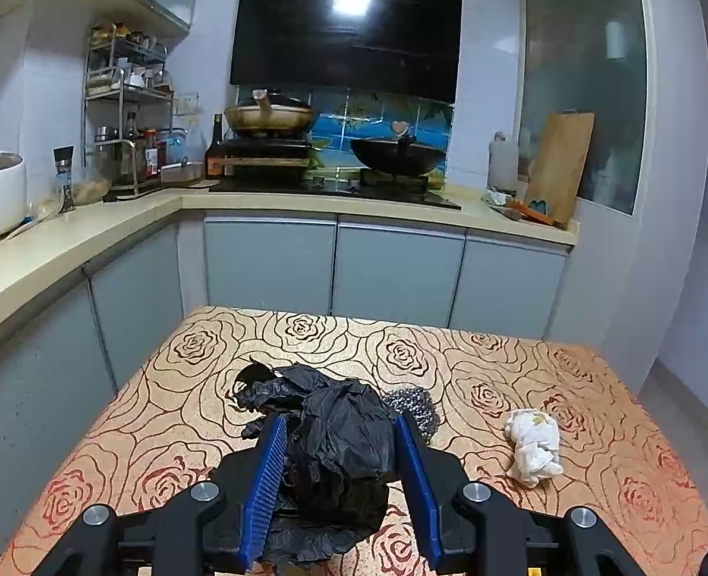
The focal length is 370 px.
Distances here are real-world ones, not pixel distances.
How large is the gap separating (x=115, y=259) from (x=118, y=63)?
0.711 meters

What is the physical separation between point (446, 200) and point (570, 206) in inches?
16.28

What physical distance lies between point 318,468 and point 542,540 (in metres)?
0.068

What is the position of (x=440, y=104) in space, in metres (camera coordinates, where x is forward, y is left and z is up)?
(1.356, -0.357, 0.766)

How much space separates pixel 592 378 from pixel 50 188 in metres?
1.225

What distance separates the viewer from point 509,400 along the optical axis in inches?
14.88

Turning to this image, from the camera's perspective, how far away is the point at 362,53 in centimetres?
117.2

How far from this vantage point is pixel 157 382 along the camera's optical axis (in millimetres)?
343

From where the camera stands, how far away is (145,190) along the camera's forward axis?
988 mm

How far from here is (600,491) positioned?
0.812ft

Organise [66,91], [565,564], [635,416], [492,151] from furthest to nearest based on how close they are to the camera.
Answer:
[492,151] > [66,91] > [635,416] > [565,564]

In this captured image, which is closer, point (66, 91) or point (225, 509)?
point (225, 509)

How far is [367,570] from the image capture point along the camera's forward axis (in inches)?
7.35

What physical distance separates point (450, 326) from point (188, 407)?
0.906m

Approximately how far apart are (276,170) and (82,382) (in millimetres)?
852

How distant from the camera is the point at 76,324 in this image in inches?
18.36

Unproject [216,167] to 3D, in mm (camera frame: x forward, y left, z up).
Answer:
(1299, 523, 479)

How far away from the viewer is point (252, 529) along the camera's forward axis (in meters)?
0.064

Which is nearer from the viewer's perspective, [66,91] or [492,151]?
[66,91]

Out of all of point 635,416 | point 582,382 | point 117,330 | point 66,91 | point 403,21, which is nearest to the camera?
point 635,416

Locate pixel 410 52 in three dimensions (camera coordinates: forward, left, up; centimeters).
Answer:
(117.9, -22.1, 90.6)

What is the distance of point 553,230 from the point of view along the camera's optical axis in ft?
3.305

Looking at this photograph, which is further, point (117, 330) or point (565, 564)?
point (117, 330)
